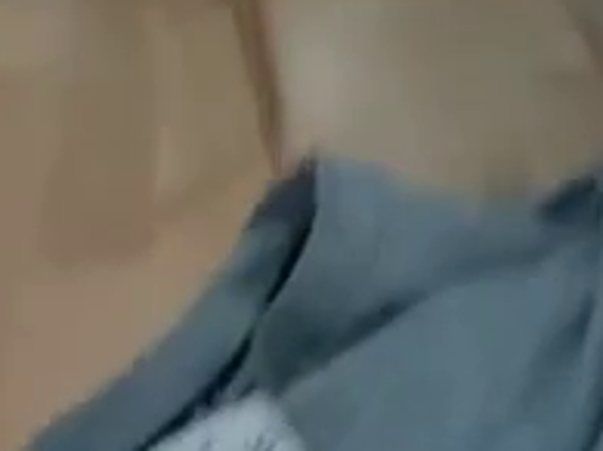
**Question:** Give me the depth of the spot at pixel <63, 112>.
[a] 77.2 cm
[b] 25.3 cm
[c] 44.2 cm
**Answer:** [c] 44.2 cm

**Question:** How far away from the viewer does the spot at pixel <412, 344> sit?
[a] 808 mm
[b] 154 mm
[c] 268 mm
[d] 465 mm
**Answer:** [c] 268 mm

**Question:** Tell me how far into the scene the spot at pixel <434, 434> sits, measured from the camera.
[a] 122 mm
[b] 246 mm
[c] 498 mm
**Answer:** [b] 246 mm

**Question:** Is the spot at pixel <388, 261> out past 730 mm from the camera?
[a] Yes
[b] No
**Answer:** [b] No

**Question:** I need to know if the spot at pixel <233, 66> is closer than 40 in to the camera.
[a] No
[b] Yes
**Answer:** [b] Yes

